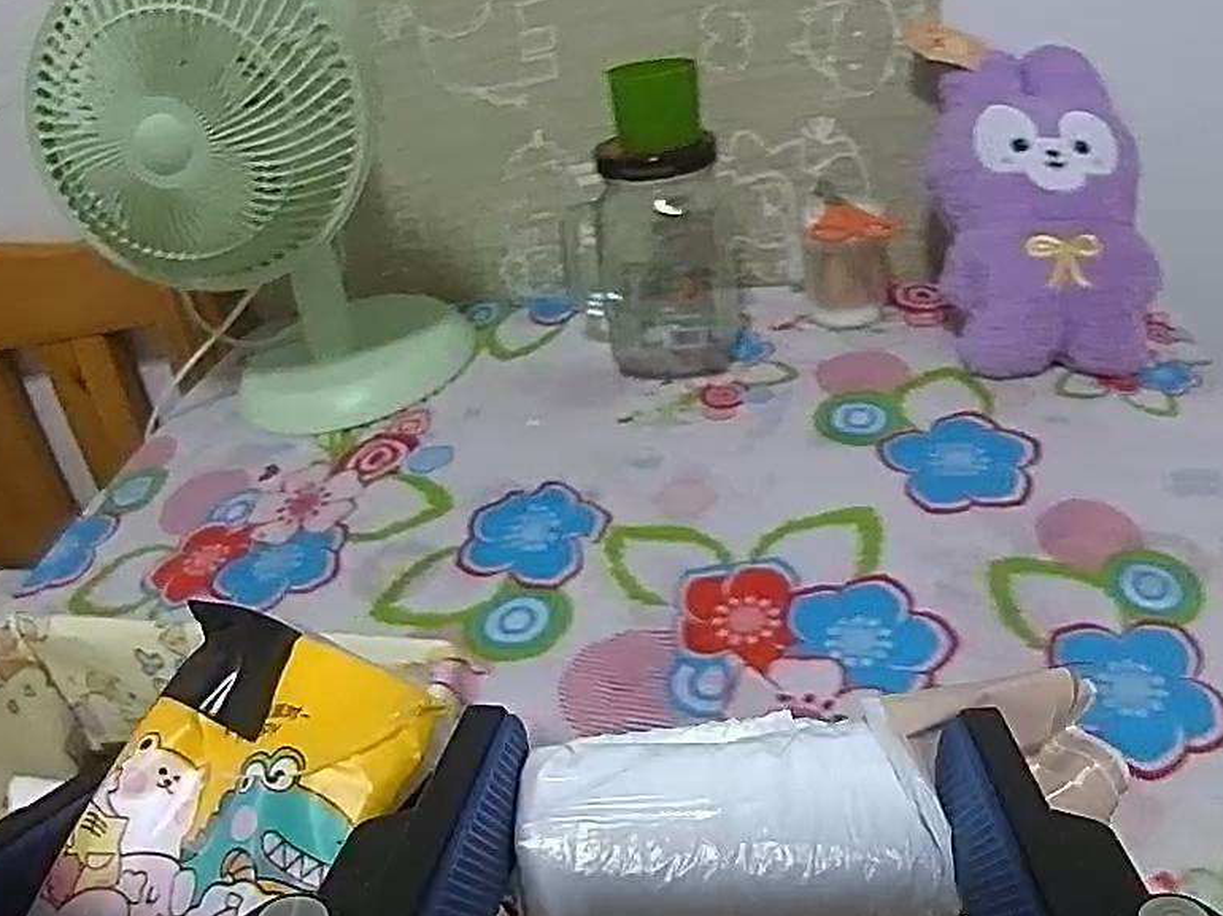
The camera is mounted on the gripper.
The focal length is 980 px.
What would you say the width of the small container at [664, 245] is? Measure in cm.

7.3 cm.

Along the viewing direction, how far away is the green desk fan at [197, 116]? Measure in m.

0.415 m.

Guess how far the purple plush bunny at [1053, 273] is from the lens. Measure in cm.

53.0 cm.

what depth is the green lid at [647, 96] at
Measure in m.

0.502 m.

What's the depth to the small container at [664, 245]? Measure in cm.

53.9 cm.

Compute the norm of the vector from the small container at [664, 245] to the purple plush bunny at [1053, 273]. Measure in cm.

22.2 cm.

